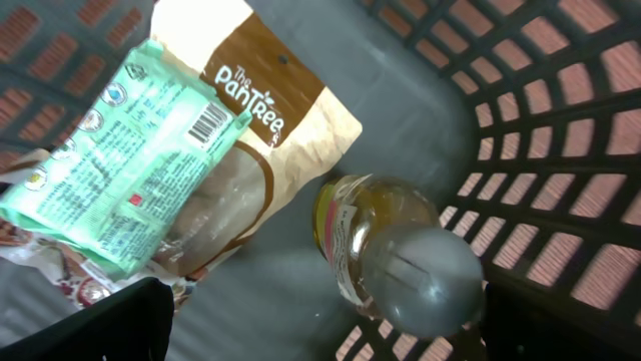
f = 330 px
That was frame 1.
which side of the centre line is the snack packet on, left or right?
left

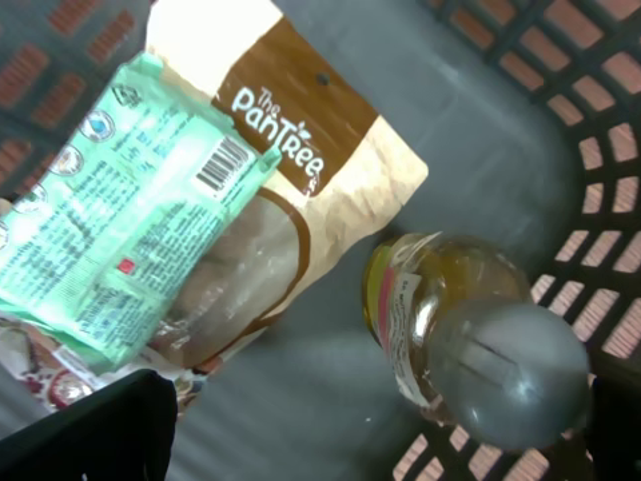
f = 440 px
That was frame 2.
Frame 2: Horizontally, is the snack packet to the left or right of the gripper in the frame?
left

